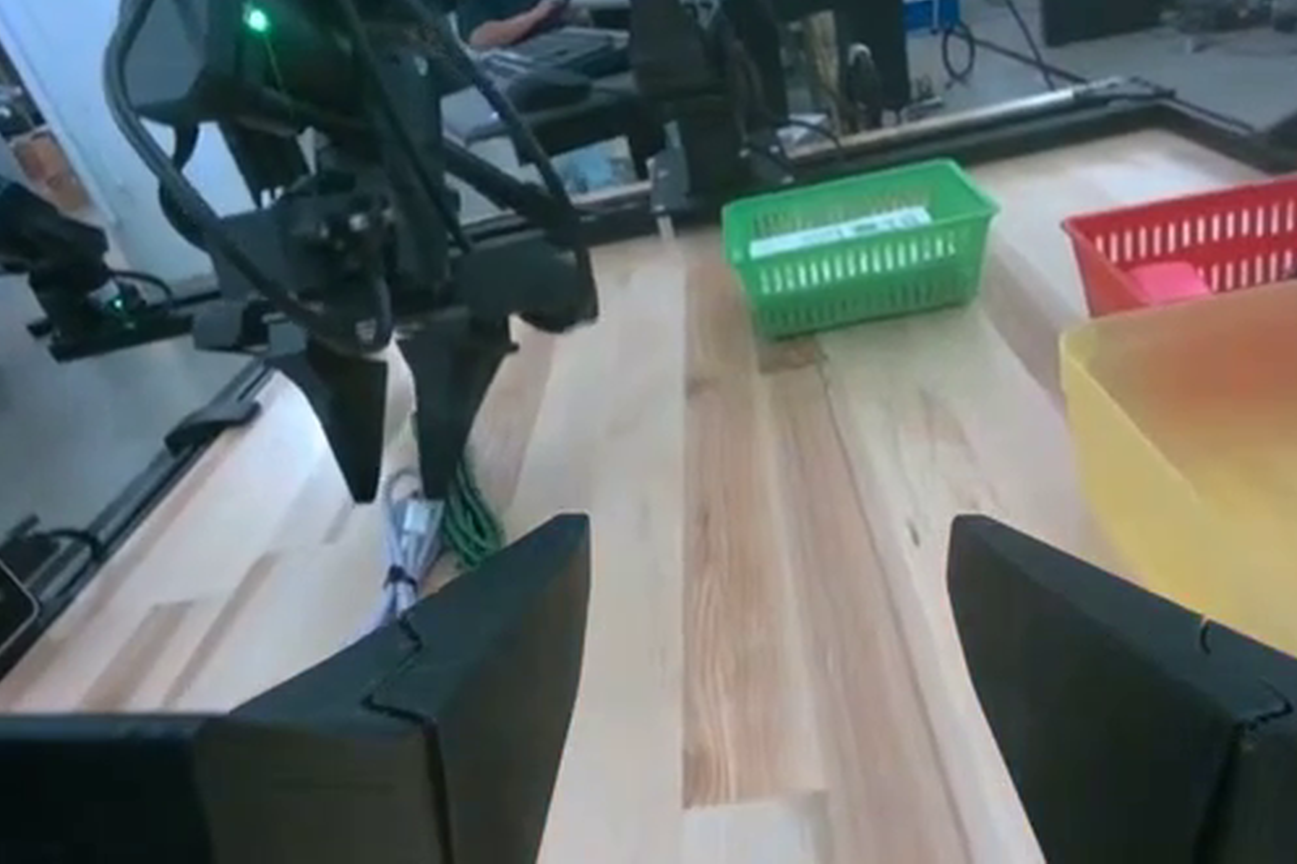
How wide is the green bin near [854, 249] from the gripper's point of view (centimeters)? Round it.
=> Roughly 14 cm.
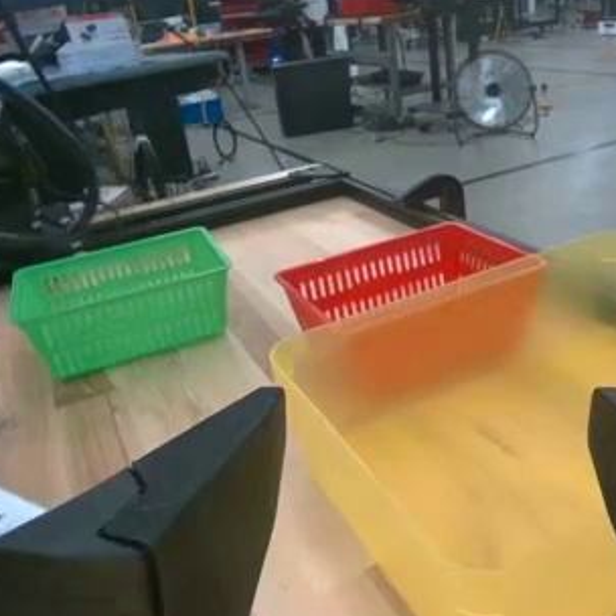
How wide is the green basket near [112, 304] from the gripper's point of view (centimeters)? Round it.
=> Roughly 14 cm.
